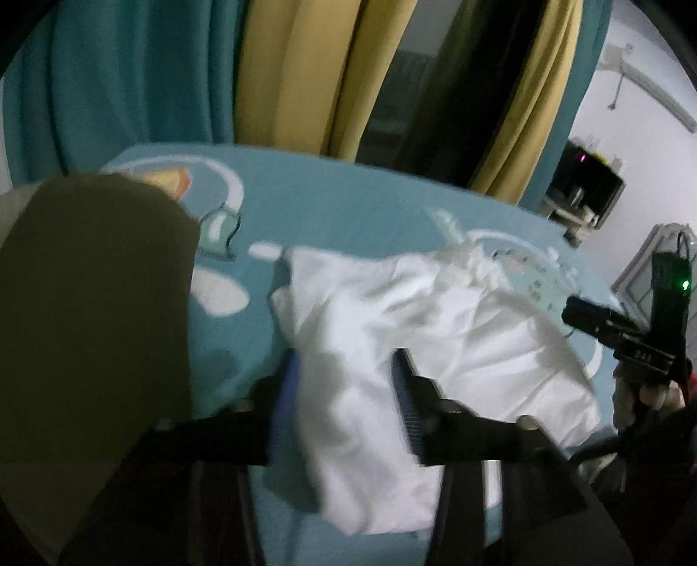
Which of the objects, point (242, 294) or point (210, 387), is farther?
point (242, 294)

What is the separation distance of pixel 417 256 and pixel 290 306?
15.1 centimetres

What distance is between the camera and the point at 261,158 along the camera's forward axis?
1.281ft

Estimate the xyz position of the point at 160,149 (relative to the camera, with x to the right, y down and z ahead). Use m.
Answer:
(-0.324, -0.240, 0.346)

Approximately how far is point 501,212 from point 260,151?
516mm

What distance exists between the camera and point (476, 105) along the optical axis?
32.94 inches

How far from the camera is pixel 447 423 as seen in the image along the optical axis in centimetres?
6.8

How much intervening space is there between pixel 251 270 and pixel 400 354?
0.532ft

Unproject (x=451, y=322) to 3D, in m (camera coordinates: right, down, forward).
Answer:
(0.095, 0.033, 0.227)

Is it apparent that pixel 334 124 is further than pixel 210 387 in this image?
Yes

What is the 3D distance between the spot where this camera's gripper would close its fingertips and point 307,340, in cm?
6.2

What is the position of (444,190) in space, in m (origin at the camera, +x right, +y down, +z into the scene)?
(0.205, -0.196, 0.503)

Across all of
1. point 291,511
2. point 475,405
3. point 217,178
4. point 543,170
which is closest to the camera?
point 291,511

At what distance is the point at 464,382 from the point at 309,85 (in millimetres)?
505

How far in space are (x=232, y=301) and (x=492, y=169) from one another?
1035 mm

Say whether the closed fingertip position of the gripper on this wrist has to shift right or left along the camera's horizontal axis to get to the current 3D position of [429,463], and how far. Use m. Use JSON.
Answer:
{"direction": "right", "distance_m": 0.025}

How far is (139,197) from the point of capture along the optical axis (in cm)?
16.3

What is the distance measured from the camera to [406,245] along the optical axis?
0.32 m

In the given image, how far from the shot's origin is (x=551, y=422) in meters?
0.18

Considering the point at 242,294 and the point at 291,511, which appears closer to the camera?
the point at 291,511

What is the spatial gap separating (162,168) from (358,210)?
0.982ft

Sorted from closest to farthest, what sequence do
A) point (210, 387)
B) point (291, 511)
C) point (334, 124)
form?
point (291, 511) → point (210, 387) → point (334, 124)

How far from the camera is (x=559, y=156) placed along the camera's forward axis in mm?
831

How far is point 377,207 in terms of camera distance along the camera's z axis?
368 mm

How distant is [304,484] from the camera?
0.12 meters

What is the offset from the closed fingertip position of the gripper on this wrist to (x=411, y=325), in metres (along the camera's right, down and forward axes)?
(0.055, -0.002, 0.088)

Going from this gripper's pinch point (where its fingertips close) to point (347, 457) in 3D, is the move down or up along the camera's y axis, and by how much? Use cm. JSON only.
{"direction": "down", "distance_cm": 6.4}
